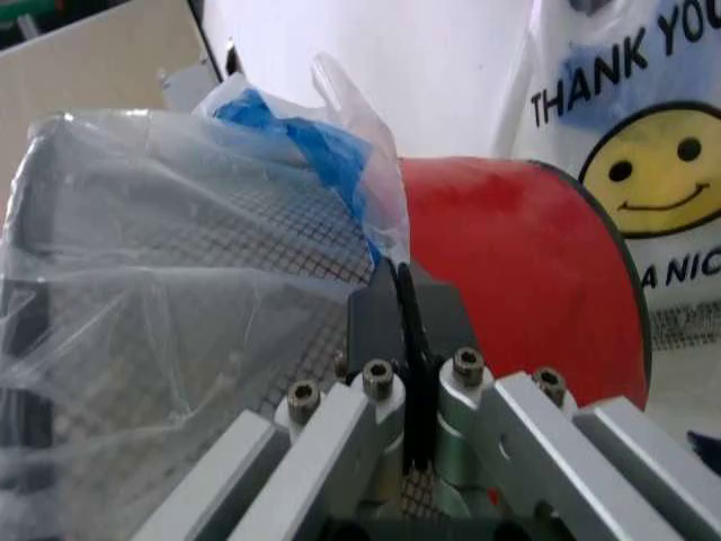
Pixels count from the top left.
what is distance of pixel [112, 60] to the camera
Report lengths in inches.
The depth of pixel [112, 60] is 81.8 inches.

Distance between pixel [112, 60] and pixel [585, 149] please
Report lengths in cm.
Measured in 3D, the distance from pixel [112, 60] to pixel [585, 149] is 251.5 centimeters.

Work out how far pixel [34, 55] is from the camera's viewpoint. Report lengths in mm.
The camera is separated from pixel [34, 55] by 1970 millimeters.

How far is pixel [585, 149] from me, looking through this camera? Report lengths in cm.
From the viewpoint of this photo, pixel [585, 149] is 35.0 centimeters away.

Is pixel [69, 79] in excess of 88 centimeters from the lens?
yes

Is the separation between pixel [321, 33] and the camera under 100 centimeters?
yes

